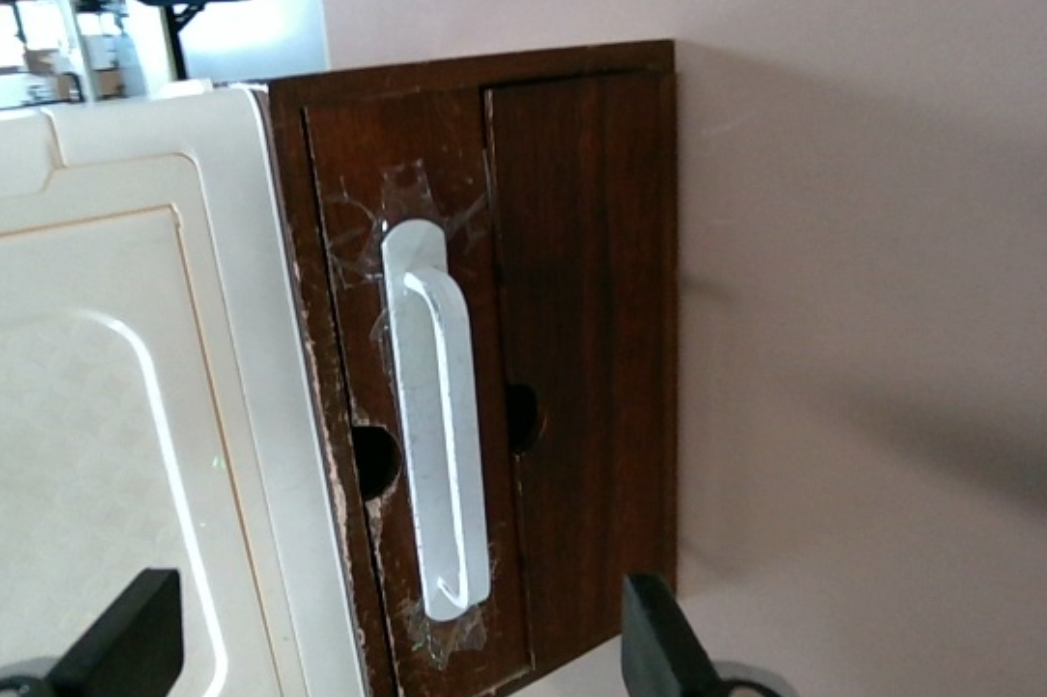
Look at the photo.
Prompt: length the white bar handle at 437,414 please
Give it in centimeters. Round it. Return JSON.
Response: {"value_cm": 19}

